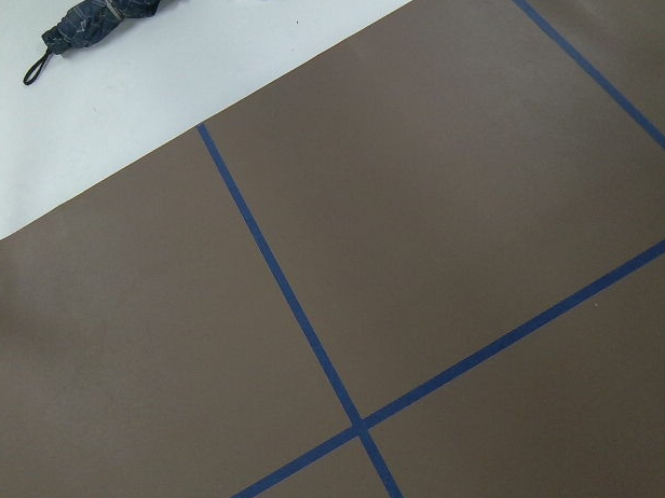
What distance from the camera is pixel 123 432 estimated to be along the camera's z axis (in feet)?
1.645

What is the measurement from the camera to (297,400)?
0.480 meters

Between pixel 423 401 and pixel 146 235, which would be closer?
pixel 423 401

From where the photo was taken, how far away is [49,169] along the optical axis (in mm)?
770

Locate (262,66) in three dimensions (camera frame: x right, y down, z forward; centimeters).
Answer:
(-10.6, -27.8, 76.6)

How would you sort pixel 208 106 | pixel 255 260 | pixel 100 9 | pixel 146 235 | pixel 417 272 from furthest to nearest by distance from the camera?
1. pixel 100 9
2. pixel 208 106
3. pixel 146 235
4. pixel 255 260
5. pixel 417 272

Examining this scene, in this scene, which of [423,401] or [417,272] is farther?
[417,272]

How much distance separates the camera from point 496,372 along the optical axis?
1.497 ft

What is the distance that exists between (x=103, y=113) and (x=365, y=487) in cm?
67.2

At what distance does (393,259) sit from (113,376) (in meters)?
0.316

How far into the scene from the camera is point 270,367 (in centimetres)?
49.6

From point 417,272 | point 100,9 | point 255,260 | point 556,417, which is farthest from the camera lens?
point 100,9

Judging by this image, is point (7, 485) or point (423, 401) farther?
point (7, 485)

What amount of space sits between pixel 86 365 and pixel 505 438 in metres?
0.426

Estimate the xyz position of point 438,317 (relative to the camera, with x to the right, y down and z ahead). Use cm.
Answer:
(10.2, 6.6, 48.2)

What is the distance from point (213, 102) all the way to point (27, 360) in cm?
43.1

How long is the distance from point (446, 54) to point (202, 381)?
45.2 cm

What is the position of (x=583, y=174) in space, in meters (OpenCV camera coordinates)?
(0.252, -0.075, 0.504)

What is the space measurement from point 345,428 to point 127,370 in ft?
0.778

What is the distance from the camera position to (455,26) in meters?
0.596

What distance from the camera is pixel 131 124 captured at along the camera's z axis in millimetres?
773

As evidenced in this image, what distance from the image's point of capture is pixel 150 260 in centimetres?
56.4

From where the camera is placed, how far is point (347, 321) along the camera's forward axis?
0.498 meters
